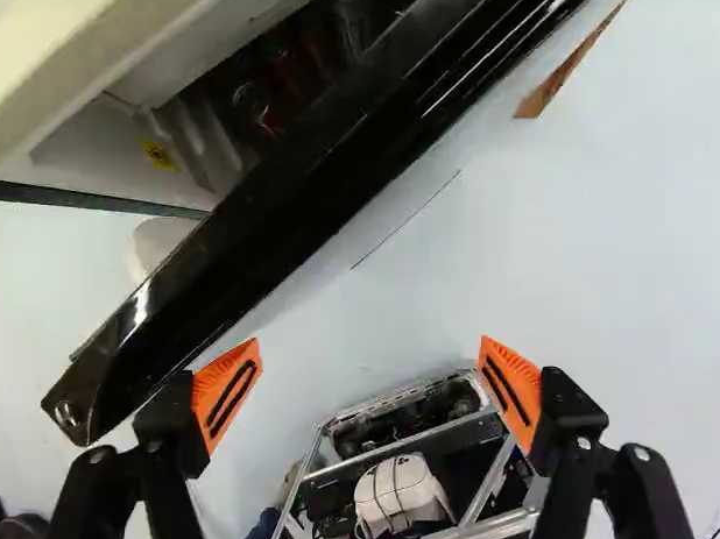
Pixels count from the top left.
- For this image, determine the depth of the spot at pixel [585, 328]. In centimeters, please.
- 85.3 cm.
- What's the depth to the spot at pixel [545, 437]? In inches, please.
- 4.2 in.
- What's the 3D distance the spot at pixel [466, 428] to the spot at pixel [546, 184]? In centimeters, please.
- 73.6 cm.
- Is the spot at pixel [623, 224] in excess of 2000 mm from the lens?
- No.
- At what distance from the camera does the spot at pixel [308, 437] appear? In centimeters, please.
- 99.2 cm.
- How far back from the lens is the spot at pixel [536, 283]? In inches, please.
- 33.9 in.
